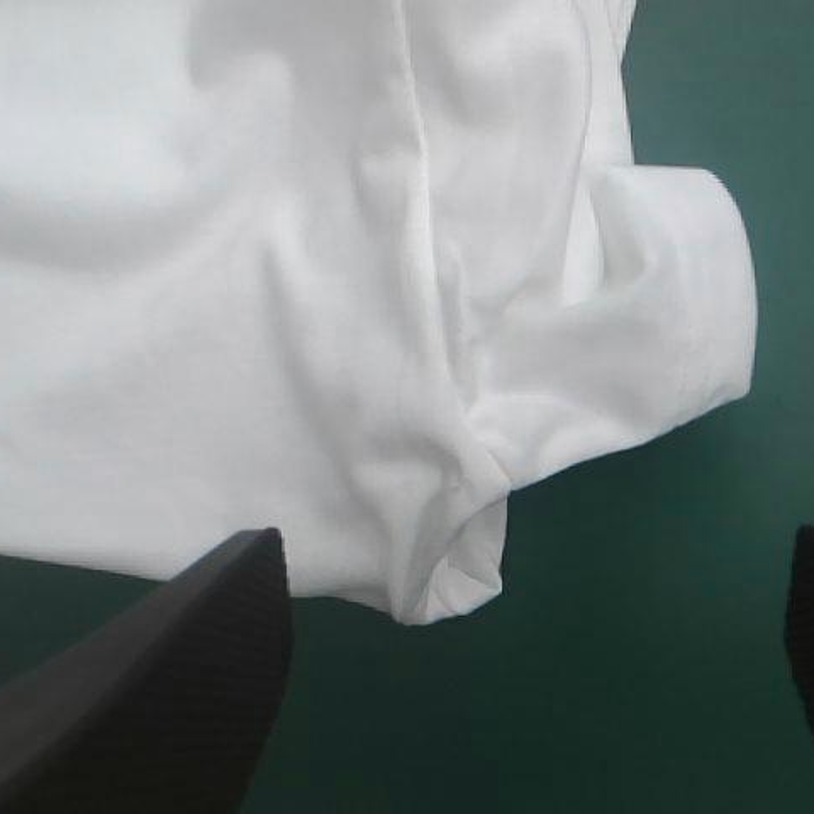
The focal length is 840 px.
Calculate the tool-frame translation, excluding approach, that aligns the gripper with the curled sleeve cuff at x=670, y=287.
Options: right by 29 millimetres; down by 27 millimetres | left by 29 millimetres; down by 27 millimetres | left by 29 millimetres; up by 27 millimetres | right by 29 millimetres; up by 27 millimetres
right by 29 millimetres; up by 27 millimetres
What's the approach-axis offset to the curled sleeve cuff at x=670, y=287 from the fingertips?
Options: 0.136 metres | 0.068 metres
0.068 metres
